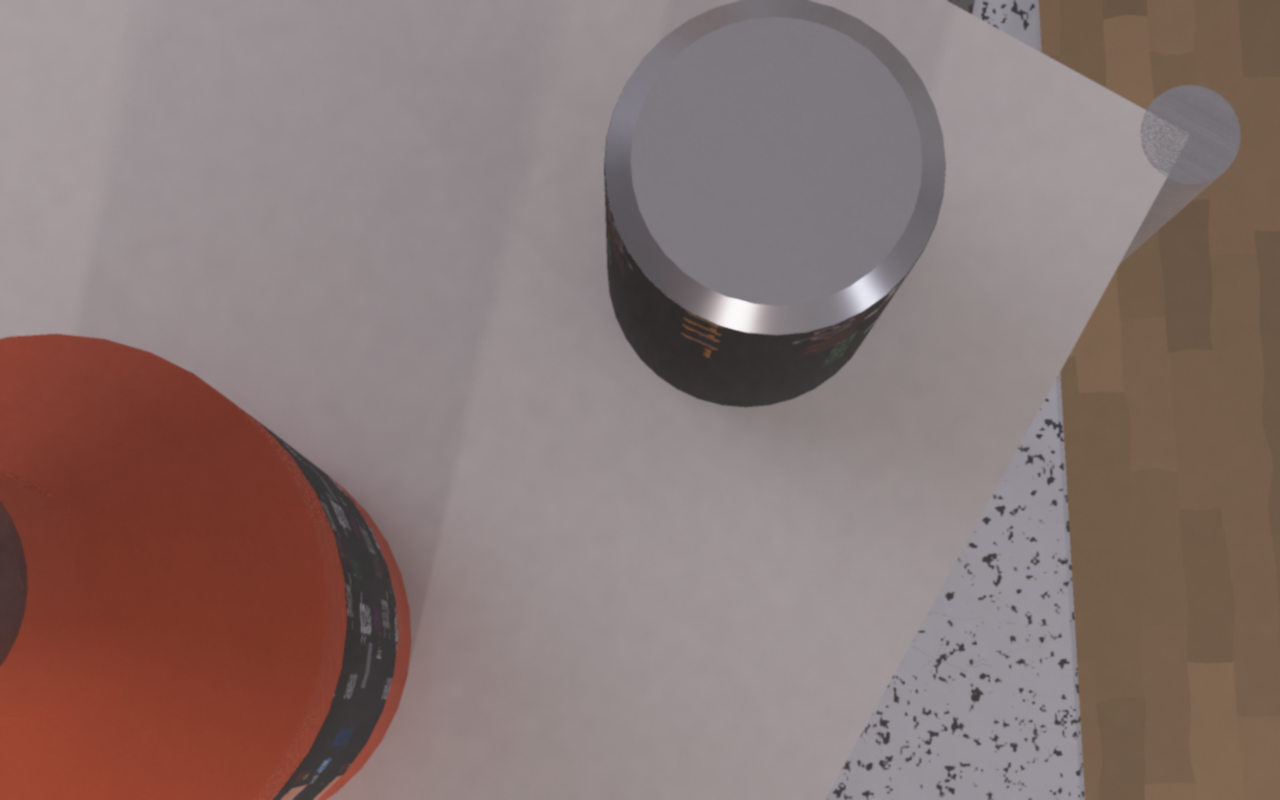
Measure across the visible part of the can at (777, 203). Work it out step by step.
Real size ≈ 5.2 cm
Edge pixels: (605, 203), (941, 203)
Apparent size = 941 - 605 = 336 px
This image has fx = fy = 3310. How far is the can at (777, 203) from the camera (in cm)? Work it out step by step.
Depth = focal length · real size / apparent size = 3310 · 5.2 / 336 = 51.2 cm
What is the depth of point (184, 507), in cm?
42.3
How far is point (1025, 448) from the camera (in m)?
1.19
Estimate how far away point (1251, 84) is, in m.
1.85
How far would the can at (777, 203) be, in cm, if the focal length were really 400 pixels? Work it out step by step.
Depth = focal length · real size / apparent size = 400 · 5.2 / 336 = 6.2 cm
